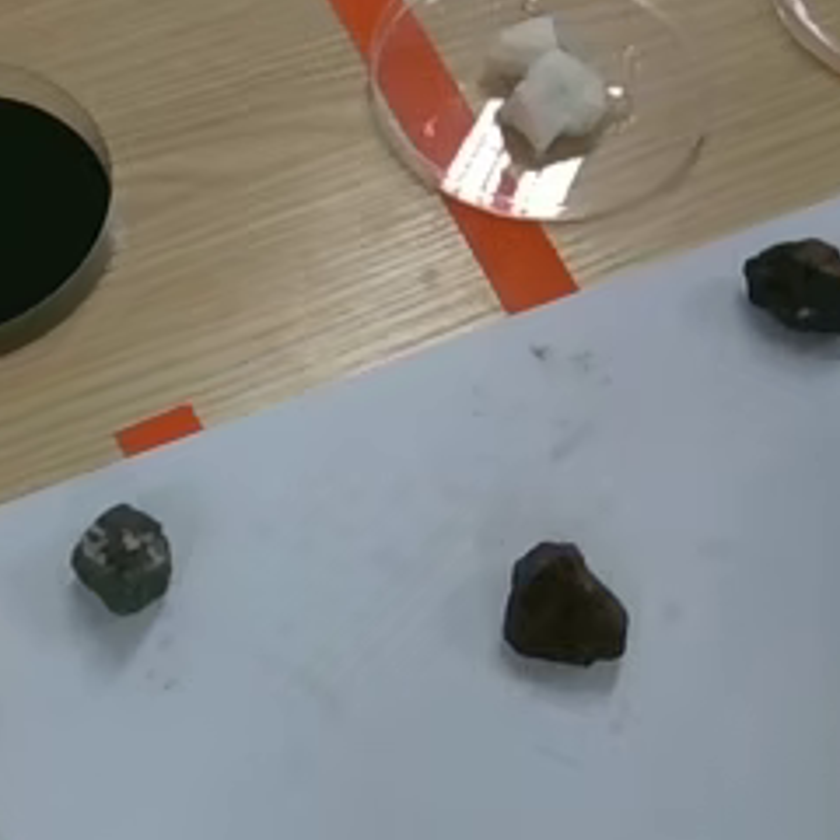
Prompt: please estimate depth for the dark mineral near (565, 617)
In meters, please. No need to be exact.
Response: That's 0.29 m.

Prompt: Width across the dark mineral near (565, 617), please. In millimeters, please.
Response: My estimate is 24 mm.

